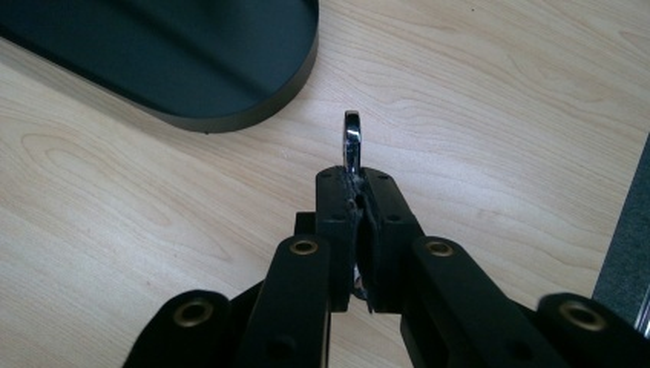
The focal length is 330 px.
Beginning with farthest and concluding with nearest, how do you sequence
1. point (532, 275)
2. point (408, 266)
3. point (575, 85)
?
1. point (575, 85)
2. point (532, 275)
3. point (408, 266)

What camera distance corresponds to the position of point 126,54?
246 mm

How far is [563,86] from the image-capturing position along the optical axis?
250mm

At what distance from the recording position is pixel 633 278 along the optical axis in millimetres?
224

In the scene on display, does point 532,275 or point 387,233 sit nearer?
point 387,233

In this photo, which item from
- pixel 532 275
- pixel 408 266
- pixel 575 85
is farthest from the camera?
pixel 575 85

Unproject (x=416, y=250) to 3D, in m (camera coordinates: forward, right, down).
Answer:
(0.072, 0.020, 0.015)

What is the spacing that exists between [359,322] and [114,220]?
17.9 cm

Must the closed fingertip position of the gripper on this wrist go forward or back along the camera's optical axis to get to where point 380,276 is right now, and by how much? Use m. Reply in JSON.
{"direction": "back", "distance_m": 0.032}

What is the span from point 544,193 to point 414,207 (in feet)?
0.309

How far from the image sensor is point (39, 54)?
0.230 m

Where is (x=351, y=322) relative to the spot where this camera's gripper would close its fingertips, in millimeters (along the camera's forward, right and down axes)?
(105, 9, 84)

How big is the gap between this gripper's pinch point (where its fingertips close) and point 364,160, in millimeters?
128

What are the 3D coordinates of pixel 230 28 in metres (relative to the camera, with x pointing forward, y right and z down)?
(0.250, -0.071, -0.117)

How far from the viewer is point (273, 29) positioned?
0.250m

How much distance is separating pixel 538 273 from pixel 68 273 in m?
0.315

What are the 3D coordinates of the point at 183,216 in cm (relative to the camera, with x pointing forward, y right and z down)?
(22.7, -9.7, 2.3)

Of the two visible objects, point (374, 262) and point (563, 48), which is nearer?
point (374, 262)

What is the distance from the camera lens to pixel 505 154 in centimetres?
23.9

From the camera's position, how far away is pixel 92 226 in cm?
22.5

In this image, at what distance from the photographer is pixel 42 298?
21.6 centimetres

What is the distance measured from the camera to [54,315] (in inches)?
8.43

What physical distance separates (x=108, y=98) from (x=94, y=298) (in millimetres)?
139

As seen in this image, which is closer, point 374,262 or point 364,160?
point 374,262

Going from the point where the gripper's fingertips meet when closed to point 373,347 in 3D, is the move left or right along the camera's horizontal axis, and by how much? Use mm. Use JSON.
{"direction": "right", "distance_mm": 23}
